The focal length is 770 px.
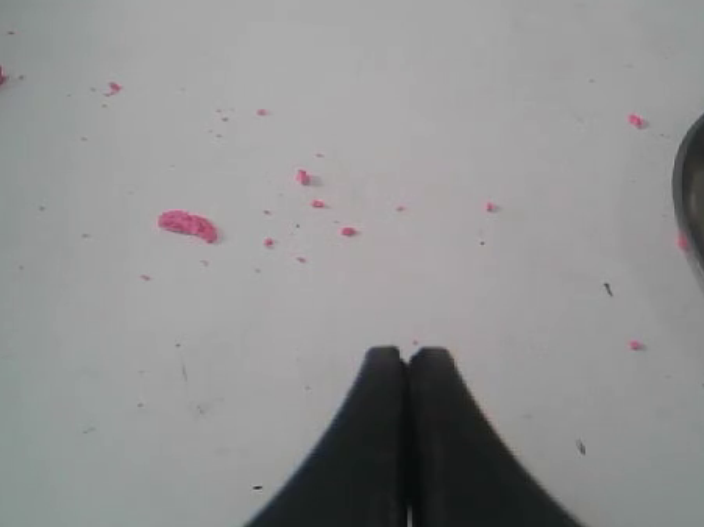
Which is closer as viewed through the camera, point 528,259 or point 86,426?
point 86,426

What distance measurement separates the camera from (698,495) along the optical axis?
242 mm

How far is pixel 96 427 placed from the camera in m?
0.250

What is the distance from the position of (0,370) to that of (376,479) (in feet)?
0.708

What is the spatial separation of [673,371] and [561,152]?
0.130 meters

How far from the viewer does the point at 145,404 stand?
0.256m

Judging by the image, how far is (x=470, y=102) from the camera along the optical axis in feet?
1.281

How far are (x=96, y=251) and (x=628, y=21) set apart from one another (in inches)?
13.75

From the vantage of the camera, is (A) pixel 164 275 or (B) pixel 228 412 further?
(A) pixel 164 275

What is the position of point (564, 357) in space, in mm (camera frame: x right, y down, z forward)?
(76, 34, 277)

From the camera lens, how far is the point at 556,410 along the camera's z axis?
0.261 m

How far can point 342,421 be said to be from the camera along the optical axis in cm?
9.4

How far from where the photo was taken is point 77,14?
1.404 ft

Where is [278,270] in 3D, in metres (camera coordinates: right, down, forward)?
(-0.028, 0.003, 0.299)

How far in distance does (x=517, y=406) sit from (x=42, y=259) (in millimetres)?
182

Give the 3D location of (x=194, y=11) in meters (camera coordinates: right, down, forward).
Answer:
(-0.091, -0.145, 0.440)

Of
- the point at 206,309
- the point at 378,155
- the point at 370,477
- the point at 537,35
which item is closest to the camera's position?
the point at 370,477

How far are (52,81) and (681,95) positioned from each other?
1.071 ft

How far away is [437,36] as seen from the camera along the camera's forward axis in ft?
1.437

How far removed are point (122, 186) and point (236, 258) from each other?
0.213ft

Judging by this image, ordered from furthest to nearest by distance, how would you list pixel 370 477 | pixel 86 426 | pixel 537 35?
pixel 537 35
pixel 86 426
pixel 370 477

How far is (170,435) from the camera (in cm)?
24.9

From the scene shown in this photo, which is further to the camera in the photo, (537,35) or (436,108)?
(537,35)
